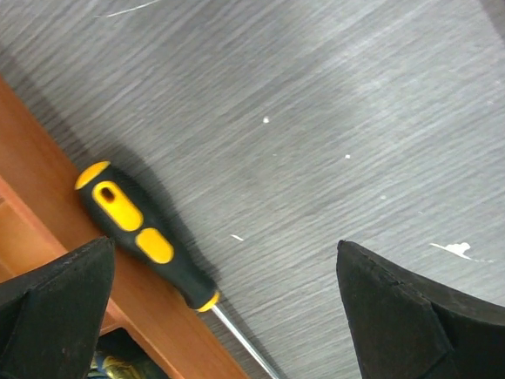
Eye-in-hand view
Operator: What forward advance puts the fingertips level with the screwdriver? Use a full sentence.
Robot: The remaining forward travel before the fingers are even with the screwdriver is 0.035 meters.
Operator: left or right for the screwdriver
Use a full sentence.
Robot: To reach the screwdriver, the hand has to go left.
